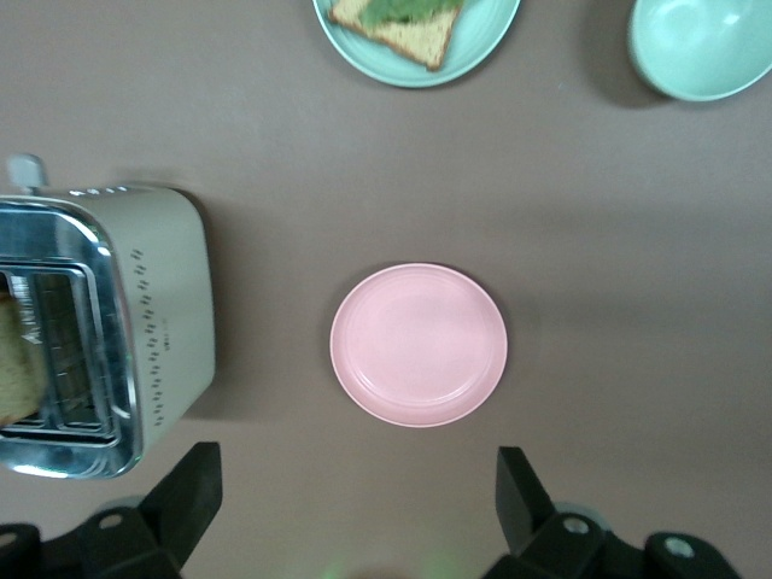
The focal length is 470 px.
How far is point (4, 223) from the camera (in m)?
0.352
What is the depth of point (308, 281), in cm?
54.0
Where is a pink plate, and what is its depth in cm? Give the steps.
Position in the image: (419, 334)
Endpoints: (331, 345), (507, 345)
Size in pixels = 507 − 331 = 176 px
Real size ≈ 20.2 cm
Distance = focal length × real size ÷ size in pixels = 470 × 20.2 ÷ 176 = 53.9 cm
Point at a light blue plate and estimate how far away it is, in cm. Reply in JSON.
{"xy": [484, 21], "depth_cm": 44.3}
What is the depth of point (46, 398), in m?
0.406
